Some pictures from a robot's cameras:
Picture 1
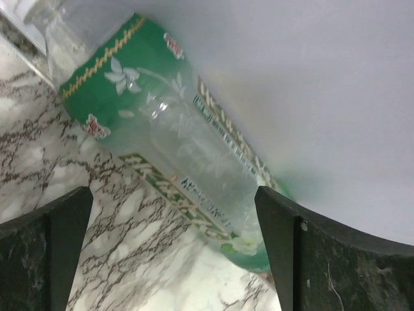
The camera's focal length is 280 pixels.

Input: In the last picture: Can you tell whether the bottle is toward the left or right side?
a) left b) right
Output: a)
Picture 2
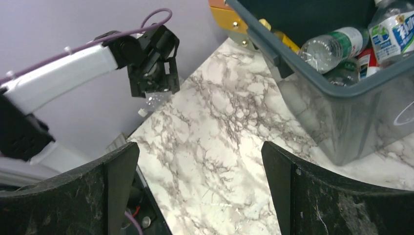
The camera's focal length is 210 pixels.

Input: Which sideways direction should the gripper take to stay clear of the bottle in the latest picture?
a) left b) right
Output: a)
